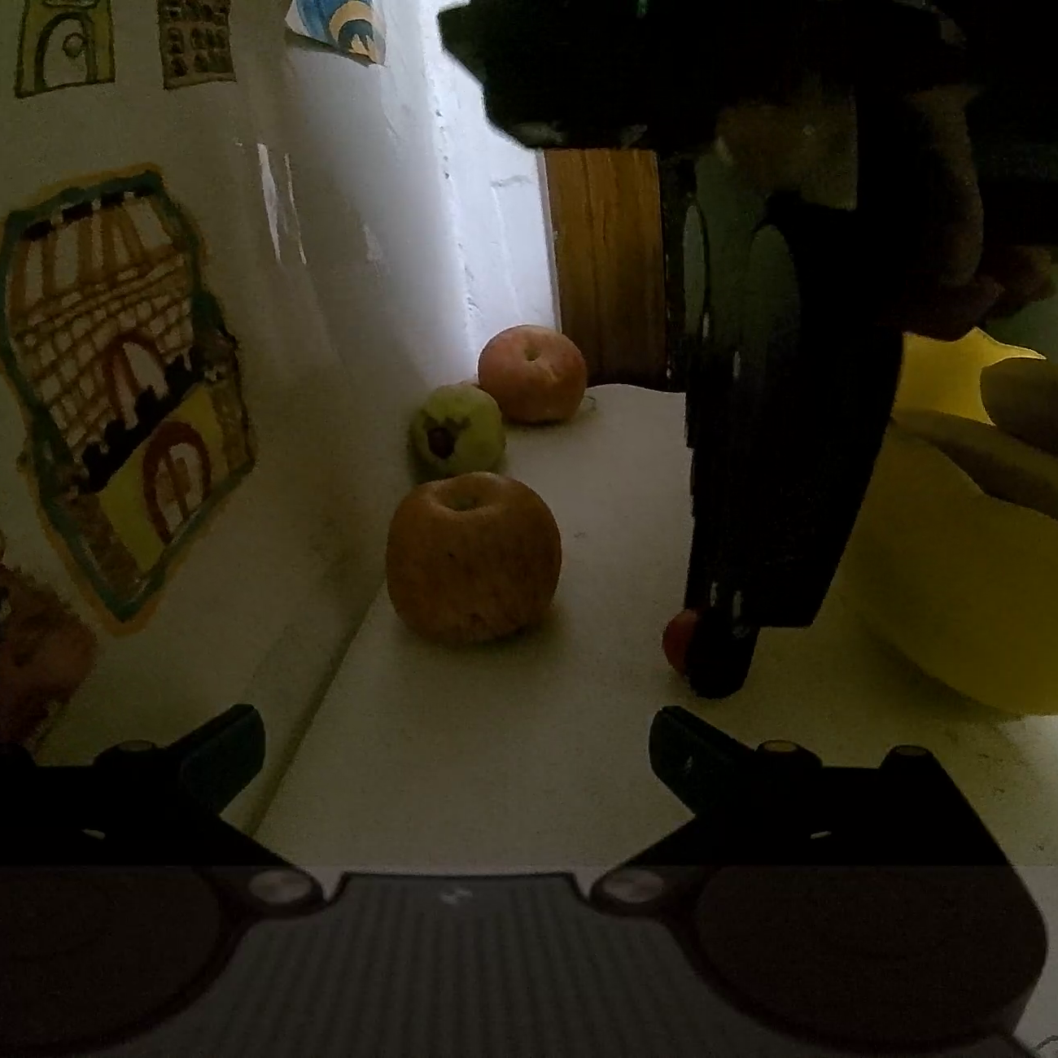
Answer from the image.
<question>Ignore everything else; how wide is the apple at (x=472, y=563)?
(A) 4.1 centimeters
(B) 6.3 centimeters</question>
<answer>(B) 6.3 centimeters</answer>
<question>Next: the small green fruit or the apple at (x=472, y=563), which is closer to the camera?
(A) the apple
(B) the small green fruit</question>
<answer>(A) the apple</answer>
